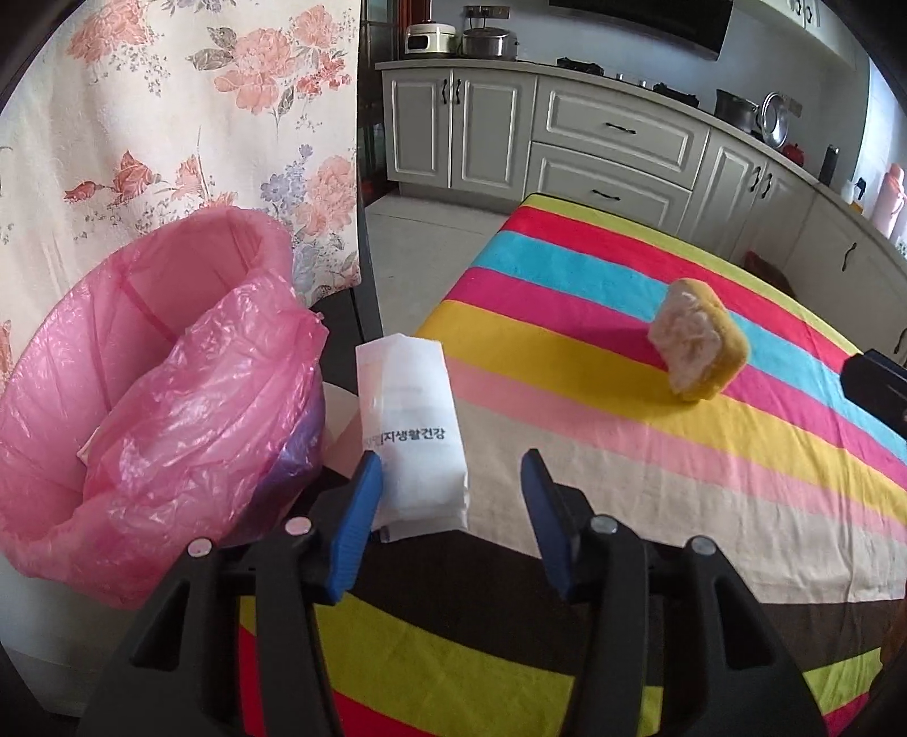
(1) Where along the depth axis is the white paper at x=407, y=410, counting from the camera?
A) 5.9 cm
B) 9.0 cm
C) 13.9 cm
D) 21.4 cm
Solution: C
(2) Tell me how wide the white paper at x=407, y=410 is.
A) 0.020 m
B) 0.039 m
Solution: B
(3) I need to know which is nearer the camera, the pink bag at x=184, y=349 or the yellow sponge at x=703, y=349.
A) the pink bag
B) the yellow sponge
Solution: A
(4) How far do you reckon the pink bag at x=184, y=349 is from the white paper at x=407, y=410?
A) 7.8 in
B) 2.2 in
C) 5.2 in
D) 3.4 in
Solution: D
